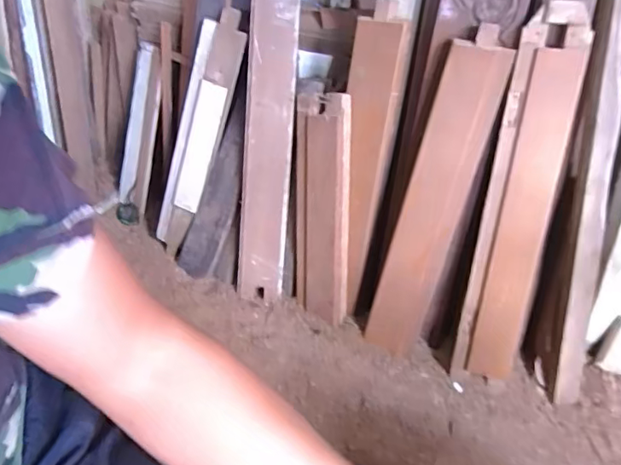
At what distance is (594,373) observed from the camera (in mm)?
1487

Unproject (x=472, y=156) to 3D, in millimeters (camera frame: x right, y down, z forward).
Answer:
(387, -185, 1304)

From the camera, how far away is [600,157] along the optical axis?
4.018ft

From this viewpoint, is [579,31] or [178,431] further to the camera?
[579,31]

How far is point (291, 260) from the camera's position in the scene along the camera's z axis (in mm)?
1586

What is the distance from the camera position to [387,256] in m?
1.476

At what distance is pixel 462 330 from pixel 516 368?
0.575ft

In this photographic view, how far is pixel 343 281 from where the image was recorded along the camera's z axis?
150.7cm

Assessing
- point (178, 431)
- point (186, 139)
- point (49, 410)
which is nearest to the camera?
point (178, 431)

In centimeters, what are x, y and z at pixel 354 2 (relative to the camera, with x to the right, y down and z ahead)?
(12.9, -68.0, 155.1)

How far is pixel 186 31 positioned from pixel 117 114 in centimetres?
52.3

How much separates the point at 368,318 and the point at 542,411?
47.4cm

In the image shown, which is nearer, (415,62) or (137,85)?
(415,62)

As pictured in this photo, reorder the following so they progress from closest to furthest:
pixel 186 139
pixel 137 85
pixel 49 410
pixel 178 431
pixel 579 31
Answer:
pixel 178 431
pixel 49 410
pixel 579 31
pixel 186 139
pixel 137 85

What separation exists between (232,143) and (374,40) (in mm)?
488

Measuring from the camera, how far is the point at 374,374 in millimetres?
1475

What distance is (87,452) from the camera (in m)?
0.471

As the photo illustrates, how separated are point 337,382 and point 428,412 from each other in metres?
0.247

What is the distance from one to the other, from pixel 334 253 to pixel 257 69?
547 millimetres

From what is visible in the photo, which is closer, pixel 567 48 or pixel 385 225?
pixel 567 48

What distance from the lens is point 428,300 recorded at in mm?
1431

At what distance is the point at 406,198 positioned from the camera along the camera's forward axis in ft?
4.673

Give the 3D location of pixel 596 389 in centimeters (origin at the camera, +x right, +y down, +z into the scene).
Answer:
(72.9, 40.1, 144.2)
